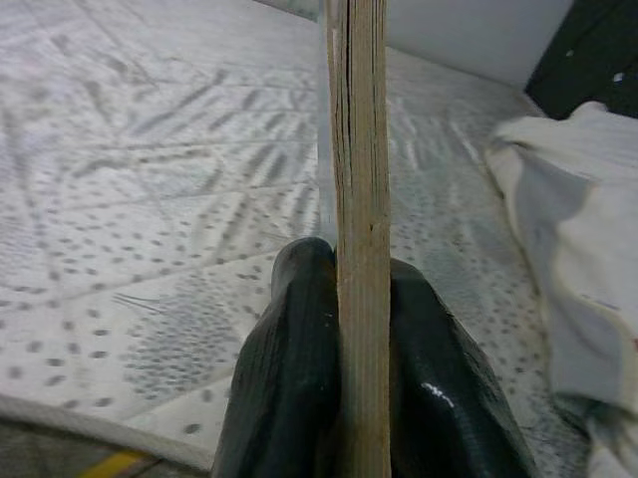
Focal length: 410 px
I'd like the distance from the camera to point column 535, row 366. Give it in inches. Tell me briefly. 14.7 in, roughly.
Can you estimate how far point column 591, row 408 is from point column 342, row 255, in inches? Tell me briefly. roughly 13.5 in
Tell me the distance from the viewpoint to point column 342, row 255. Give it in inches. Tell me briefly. 2.5 in, roughly.
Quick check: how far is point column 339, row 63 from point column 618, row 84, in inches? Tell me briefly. Roughly 43.7 in.
